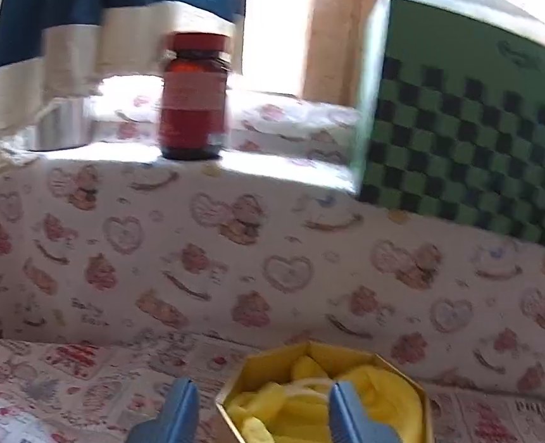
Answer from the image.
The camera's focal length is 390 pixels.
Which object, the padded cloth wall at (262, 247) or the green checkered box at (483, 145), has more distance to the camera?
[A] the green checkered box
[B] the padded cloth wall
[B]
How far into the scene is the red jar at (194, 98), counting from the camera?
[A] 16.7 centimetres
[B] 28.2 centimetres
[B]
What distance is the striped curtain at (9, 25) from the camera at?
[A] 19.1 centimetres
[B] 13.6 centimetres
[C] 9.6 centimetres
[A]
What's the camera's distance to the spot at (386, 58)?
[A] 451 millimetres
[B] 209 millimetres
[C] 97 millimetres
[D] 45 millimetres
[B]
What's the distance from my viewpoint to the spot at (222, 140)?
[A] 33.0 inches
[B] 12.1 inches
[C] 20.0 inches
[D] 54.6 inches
[B]
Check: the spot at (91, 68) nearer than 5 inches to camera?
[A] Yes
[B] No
[B]
